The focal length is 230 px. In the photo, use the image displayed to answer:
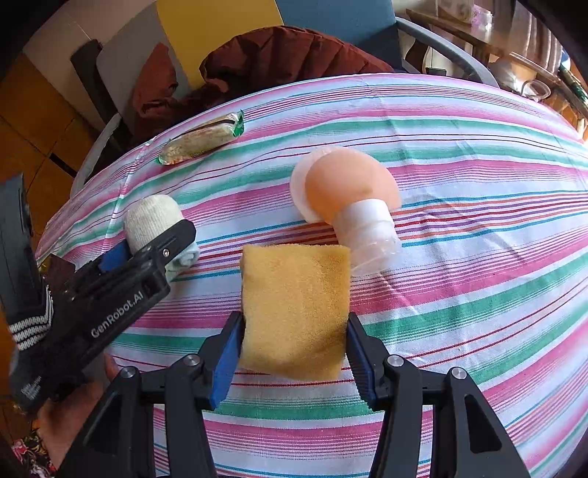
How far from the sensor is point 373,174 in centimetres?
12.5

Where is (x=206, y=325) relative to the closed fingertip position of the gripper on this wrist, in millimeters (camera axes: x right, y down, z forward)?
(-63, 13, 20)

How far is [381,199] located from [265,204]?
0.09 m

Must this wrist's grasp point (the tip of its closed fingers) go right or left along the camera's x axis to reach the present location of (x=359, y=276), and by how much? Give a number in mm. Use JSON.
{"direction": "right", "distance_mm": 42}

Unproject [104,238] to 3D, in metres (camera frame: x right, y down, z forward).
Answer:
(-0.255, -0.025, 0.227)

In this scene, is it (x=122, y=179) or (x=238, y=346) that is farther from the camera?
(x=122, y=179)

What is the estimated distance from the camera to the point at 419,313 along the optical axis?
4.80 inches

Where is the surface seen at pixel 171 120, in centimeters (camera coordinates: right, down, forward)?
(-31.3, -35.3, 44.3)

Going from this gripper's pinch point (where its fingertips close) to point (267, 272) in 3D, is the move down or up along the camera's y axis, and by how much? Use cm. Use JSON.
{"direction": "up", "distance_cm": 2.9}

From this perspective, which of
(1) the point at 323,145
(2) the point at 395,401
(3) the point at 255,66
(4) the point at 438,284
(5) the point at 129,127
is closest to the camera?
(2) the point at 395,401

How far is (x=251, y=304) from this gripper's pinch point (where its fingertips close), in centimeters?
3.2

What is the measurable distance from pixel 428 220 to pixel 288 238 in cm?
10.3

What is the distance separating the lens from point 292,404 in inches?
4.66

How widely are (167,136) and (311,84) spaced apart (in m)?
0.22

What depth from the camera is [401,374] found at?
0.216 ft

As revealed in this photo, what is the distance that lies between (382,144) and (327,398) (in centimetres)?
20.2

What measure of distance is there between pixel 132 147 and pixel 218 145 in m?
0.63

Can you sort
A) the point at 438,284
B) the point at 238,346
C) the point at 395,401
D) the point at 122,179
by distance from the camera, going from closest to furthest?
the point at 395,401 → the point at 238,346 → the point at 438,284 → the point at 122,179

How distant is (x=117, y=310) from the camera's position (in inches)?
3.24

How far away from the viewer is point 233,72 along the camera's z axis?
0.33 m

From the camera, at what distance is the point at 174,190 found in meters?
0.21

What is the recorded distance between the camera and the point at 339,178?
12.6cm

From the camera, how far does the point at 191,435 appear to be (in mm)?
42

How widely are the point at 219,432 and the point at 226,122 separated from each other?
10.73 inches

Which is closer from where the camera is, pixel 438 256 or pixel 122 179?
pixel 438 256

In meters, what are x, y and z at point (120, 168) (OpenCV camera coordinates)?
(-0.297, -0.153, 0.285)

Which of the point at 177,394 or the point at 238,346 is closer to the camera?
the point at 177,394
